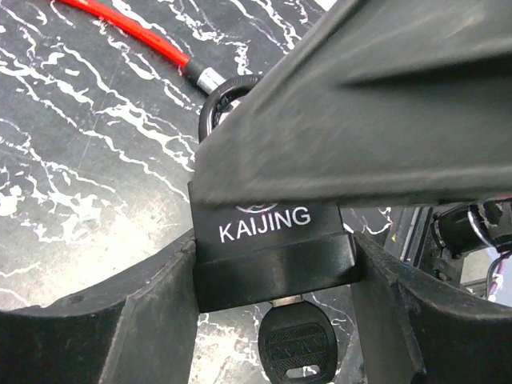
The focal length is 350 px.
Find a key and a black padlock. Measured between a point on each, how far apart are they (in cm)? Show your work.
Key: at (296, 345), depth ~ 11.2 cm
Black padlock: at (266, 240), depth ~ 11.3 cm
Offset in the image plane ~ 3.5 cm
Depth offset = 11.3 - 11.2 = 0.1 cm
Distance = sqrt(offset in the image plane**2 + depth offset**2) = sqrt(3.5**2 + 0.1**2) = 3.5 cm
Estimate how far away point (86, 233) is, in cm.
27.8
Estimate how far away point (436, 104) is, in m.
0.08
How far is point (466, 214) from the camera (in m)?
0.42
